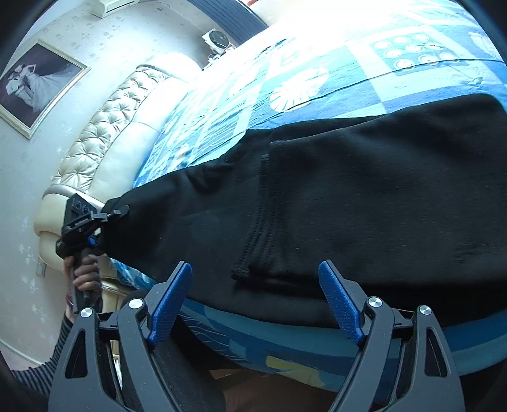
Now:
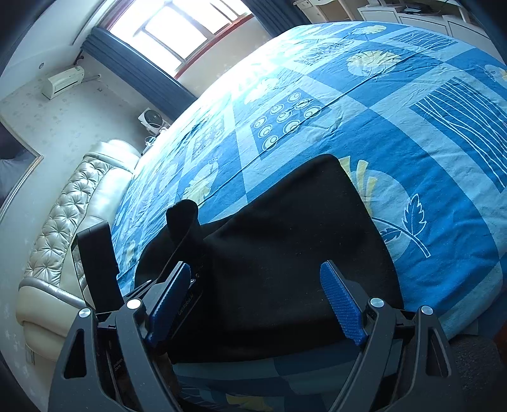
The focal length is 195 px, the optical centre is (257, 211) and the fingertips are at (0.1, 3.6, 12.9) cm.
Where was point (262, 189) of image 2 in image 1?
[406, 103]
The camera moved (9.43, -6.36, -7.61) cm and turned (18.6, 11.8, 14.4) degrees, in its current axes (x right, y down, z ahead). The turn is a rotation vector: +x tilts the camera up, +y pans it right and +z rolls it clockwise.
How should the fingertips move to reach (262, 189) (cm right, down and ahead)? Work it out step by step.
Same point in image 1: (406, 103)
Lens distortion: too large to triangulate
Depth: about 27.9 cm
Right of the camera = (x - centre x) * depth / focal length = (262 - 257) * 27.9 / 195 = 0.7 cm
Down from the camera = (y - centre y) * depth / focal length = (189 - 211) * 27.9 / 195 = -3.1 cm
Offset = (right, down, depth) - fingertips = (0.7, -3.1, 27.9) - (0.1, 3.6, 12.9) = (0.6, -6.7, 15.0) cm
If I closed now, would that point be between the fingertips? no
